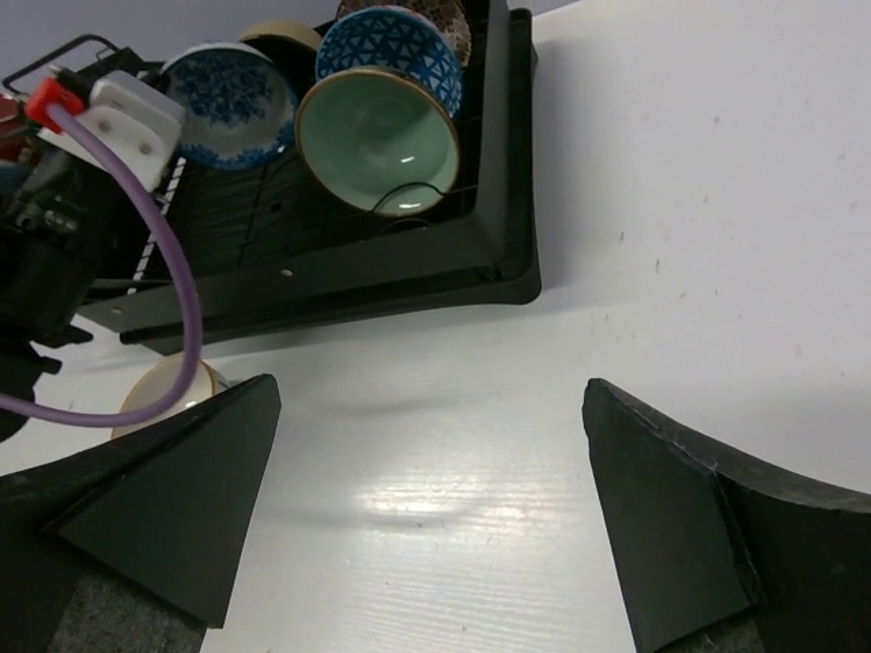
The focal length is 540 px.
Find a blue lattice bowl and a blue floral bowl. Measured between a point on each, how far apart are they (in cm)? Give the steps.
Blue lattice bowl: pixel (385, 37), depth ≈ 38.7 cm
Blue floral bowl: pixel (240, 102), depth ≈ 47.2 cm
Gap across the image ≈ 14.0 cm
Depth gap = 47.2 - 38.7 = 8.5 cm
Distance = √(gap across the image² + depth gap²) = √(14.0² + 8.5²) = 16.4 cm
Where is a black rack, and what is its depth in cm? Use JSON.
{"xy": [319, 275], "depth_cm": 39.6}
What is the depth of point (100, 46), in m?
0.543
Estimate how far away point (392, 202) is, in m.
0.427
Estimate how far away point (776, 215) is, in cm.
35.5
